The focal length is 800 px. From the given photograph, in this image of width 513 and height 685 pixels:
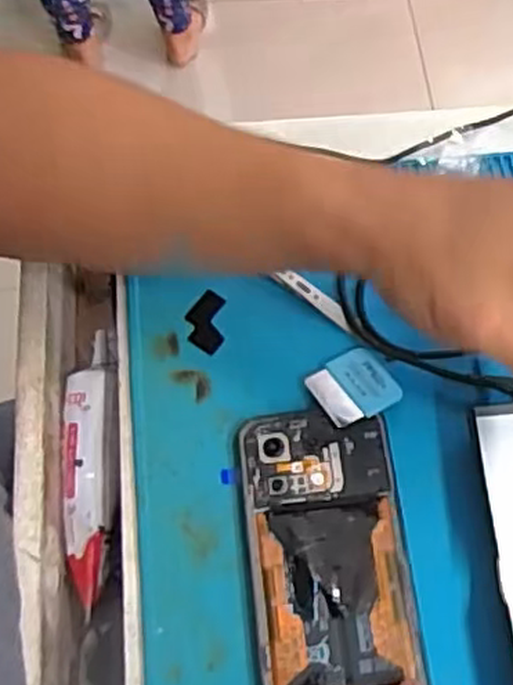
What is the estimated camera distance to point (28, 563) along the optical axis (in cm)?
42.2

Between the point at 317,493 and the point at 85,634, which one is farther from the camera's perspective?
the point at 85,634

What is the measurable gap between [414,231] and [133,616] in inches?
8.92

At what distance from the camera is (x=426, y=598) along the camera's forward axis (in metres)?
0.385

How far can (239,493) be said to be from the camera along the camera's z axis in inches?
16.03

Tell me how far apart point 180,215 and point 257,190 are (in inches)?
1.71

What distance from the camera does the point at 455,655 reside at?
371 mm

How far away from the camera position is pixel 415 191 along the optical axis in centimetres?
31.9

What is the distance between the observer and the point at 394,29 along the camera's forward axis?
1654 mm

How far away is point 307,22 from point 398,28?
18.8 cm

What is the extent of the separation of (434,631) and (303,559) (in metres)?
0.073

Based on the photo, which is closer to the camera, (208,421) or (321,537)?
(321,537)

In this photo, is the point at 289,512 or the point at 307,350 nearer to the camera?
the point at 289,512

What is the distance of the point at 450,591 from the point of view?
38.4cm

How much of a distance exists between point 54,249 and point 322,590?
21.2 cm

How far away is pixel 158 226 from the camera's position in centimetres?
36.9

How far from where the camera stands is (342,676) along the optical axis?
1.187 ft

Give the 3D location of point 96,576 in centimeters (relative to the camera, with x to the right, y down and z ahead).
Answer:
(-8.6, 12.8, 44.5)

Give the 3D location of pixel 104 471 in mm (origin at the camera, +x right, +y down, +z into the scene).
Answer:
(-85, 74, 466)

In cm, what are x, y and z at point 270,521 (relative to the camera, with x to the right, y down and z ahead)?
(0.8, 8.8, 39.6)

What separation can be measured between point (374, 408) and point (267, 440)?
2.28 inches
